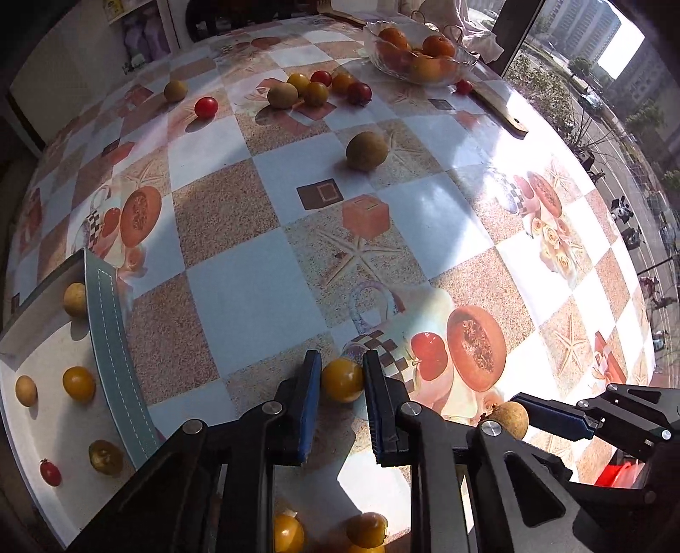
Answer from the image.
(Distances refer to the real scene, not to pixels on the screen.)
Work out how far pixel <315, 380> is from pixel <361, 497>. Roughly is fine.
8 cm
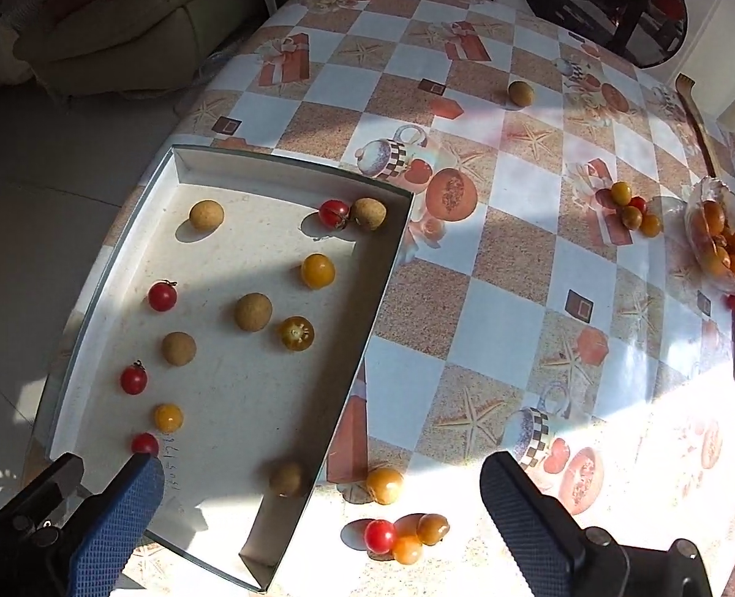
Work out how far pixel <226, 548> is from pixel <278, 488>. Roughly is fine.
8 cm
